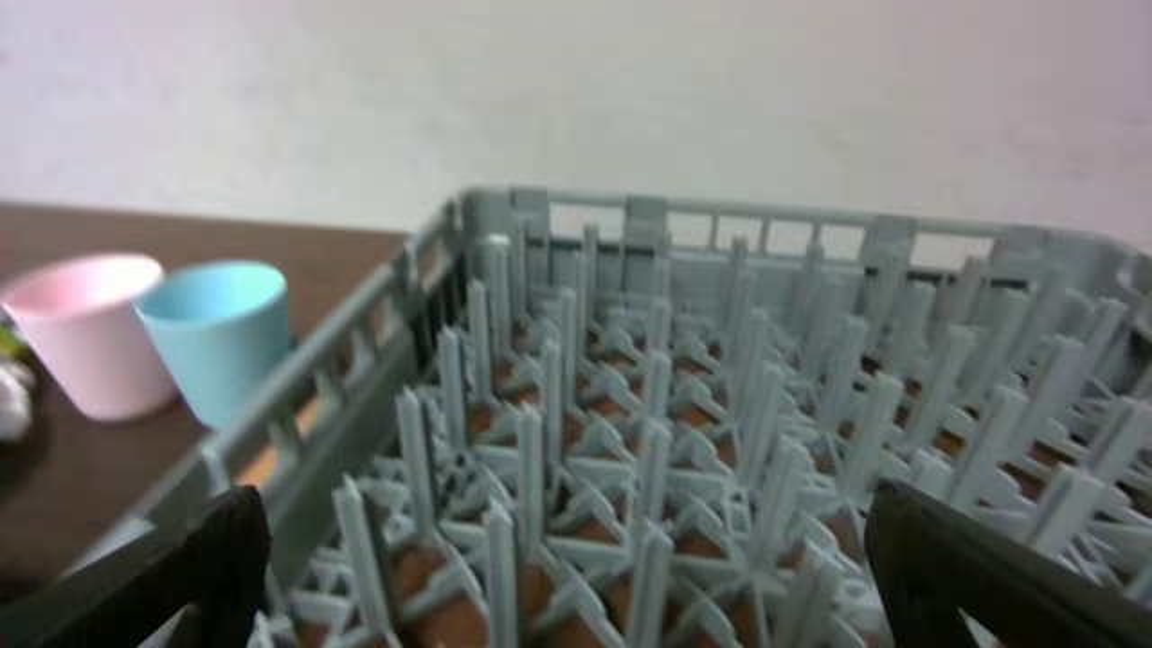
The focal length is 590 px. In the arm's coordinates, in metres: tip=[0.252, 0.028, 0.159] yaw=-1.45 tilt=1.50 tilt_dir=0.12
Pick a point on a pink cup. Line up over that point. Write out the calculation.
Pink cup: at (74, 288)
Going straight down, the gripper lands: below the image
Error right in the image ~ -0.307 m
Error up in the image ~ 0.253 m
Image right, in the arm's axes = (cos(yaw), sin(yaw)) = (cos(-1.45), sin(-1.45)) = (0.121, -0.993)
Image up, in the arm's axes = (-sin(yaw), cos(yaw)) = (0.993, 0.121)
Move = error right * image right + error up * image up = -0.307 * (0.121, -0.993) + 0.253 * (0.993, 0.121) = (0.214, 0.335) m
New position = tip + move = (0.252, 0.028) + (0.214, 0.335) = (0.466, 0.363) m
Length of the move = sqrt(0.214**2 + 0.335**2) = 0.398 m
Lined up already (within 0.02 m)? 0.398 >= 0.02, so no
